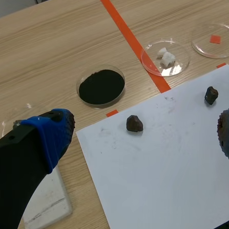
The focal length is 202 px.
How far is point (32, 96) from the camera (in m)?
0.38
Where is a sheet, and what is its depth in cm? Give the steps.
Pixel: (178, 173)
Edge pixels: (161, 93), (219, 224)
Size in the image = √((219 − 161)² + (224 − 93)²) = 143 px
Actual size ≈ 21.4 cm
Distance from the camera = focal length × actual size ÷ size in the image = 202 × 21.4 ÷ 143 = 30.2 cm
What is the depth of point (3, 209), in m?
0.07
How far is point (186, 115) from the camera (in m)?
0.33
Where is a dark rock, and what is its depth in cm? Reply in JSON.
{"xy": [134, 123], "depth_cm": 31.3}
